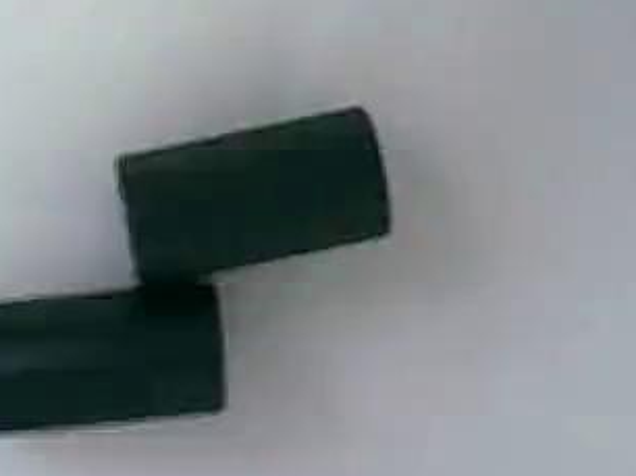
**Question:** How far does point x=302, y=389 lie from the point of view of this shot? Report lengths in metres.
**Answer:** 0.29 m

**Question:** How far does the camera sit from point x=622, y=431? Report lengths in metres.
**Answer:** 0.30 m

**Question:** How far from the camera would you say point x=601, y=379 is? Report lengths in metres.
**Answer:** 0.31 m

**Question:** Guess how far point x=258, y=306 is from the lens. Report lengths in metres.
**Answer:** 0.29 m

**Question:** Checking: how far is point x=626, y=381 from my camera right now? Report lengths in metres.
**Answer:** 0.31 m

